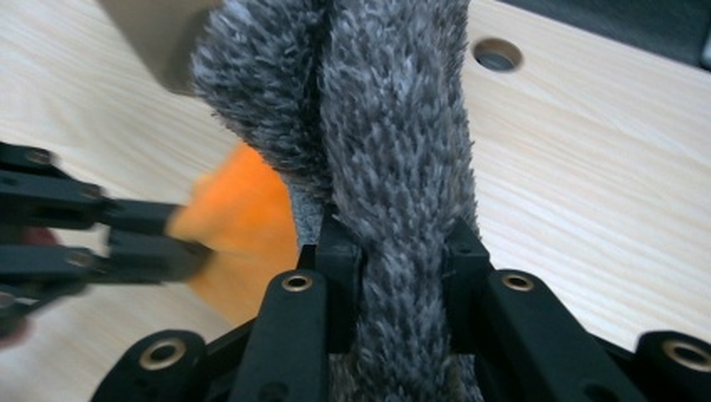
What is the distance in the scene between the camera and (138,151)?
28.5 centimetres

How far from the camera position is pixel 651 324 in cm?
23.5

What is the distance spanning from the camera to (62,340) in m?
0.22

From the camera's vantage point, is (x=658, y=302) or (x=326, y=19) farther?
(x=658, y=302)

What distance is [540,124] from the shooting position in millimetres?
310

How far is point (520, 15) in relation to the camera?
0.38 m

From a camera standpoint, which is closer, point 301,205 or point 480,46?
point 301,205

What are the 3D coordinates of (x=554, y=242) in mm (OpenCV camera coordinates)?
(144, 29, 260)

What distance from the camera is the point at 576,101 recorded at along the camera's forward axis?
1.064ft

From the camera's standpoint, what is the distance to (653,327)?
234mm

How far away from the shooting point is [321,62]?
7.5 centimetres

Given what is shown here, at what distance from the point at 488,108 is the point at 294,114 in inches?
10.95

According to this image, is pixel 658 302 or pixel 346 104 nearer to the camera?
pixel 346 104

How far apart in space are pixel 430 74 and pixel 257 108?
36mm

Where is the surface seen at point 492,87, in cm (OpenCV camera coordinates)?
(12.5, -10.4, 32.8)

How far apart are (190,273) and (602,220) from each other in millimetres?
281

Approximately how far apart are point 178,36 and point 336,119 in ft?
0.84
